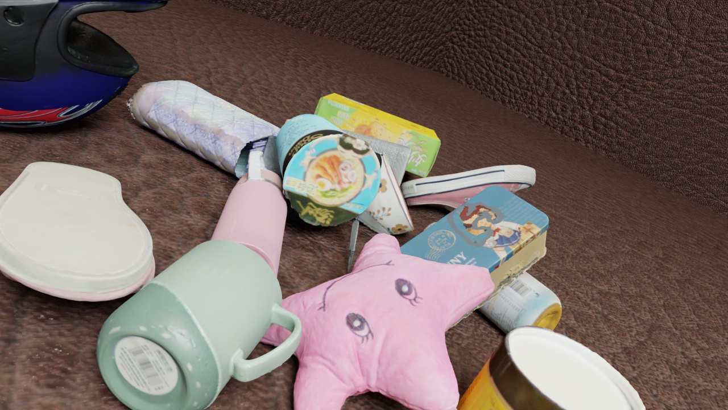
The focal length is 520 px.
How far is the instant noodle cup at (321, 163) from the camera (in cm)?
60.9
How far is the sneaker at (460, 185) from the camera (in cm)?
85.6
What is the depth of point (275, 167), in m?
0.664
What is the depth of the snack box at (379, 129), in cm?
91.5
